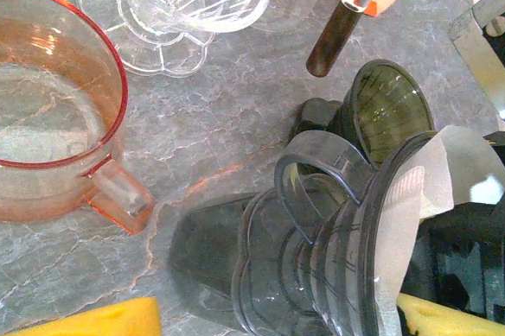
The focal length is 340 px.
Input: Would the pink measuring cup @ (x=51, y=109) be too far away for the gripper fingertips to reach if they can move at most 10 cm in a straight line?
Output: yes
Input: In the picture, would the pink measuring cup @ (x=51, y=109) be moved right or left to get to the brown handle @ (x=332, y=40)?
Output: right
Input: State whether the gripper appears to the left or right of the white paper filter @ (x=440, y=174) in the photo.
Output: left
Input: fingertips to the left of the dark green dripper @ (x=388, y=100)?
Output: yes
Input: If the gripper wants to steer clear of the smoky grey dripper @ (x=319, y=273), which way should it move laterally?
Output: left
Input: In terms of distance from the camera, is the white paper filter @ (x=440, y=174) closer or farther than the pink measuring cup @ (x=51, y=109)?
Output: closer
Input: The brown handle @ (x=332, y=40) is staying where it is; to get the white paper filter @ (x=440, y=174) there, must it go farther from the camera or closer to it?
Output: farther
